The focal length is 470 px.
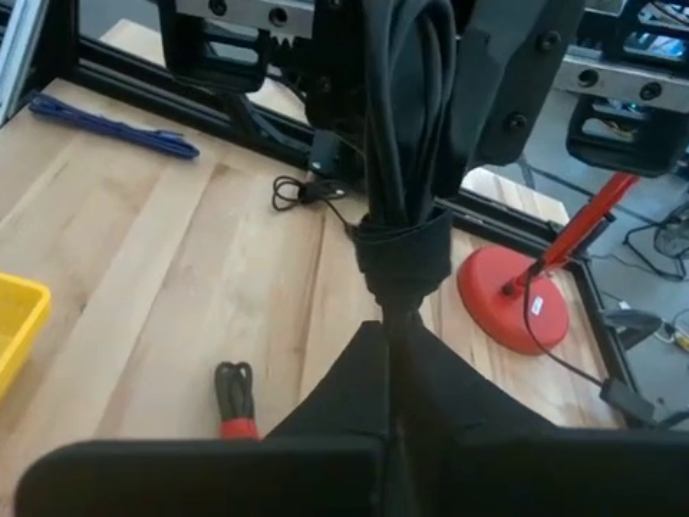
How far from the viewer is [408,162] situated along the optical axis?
9.9 centimetres

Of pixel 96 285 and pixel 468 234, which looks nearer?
pixel 96 285

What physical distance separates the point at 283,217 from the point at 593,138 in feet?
1.28

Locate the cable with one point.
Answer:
(381, 92)

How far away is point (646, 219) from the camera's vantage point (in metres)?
3.21

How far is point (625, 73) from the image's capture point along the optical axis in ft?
0.48

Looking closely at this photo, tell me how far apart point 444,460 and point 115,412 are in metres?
0.33

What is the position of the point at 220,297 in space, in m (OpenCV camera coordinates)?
(-0.113, 0.036, 0.425)

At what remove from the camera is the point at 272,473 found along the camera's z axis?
0.04 m

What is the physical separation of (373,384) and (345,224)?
48.7 centimetres

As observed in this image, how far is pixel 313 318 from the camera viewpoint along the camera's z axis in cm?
45.3

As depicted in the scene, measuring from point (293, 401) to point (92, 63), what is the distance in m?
0.46

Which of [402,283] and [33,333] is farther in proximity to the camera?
[33,333]

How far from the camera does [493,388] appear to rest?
0.238ft

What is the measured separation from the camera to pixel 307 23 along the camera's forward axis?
14.6cm

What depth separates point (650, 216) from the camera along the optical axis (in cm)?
327.9

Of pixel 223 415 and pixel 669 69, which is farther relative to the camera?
pixel 223 415

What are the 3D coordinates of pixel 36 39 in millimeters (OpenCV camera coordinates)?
(-311, -221, 466)
